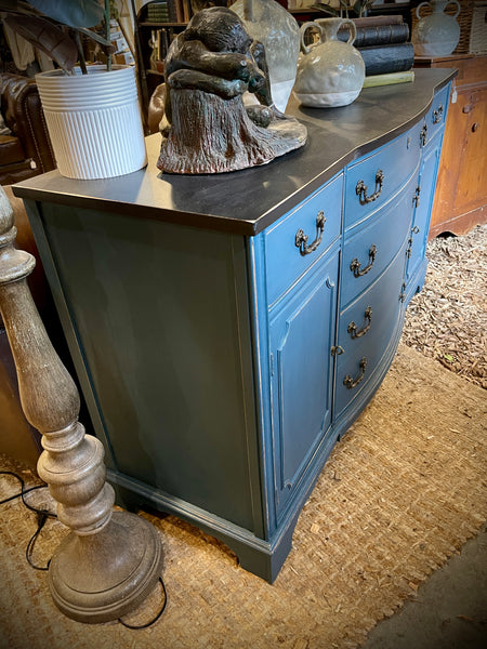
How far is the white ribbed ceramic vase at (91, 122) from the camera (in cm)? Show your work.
Opposite edges: (88, 65), (104, 179)
True size ≈ 21.7 cm
Size in the image = sqrt((104 - 88)^2 + (179 - 65)^2) = 115 px
Focal length ≈ 490 px
Depth = focal length * true size / size in the image = 490 * 21.7 / 115 = 92.5 cm
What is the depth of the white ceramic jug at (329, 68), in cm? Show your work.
Opposite edges: (329, 18), (329, 108)
True size ≈ 26.1 cm
Size in the image = 108 - 18 = 90 px
Depth = focal length * true size / size in the image = 490 * 26.1 / 90 = 142.1 cm
